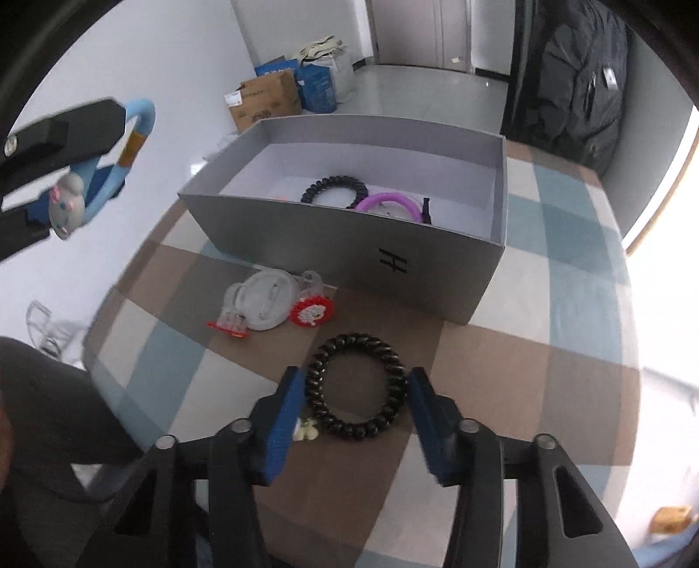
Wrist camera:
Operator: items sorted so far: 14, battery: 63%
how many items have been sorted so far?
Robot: 14 items have been sorted so far.
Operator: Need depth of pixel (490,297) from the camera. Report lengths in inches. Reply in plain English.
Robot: I'd estimate 5.5 inches.
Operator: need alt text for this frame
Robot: Wrist-camera view of a gripper over small accessories and an open box on a checked tablecloth.
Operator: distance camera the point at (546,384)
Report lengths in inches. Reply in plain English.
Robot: It's about 4.4 inches away.
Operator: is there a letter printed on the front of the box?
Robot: Yes, an H-like mark.
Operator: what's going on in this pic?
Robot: A gripper is positioned around a dark ring on a checked table, with an open grey box behind it and another gripper holding a blue loop at the left.
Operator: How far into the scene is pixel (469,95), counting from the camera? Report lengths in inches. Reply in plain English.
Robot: It's 47.6 inches away.
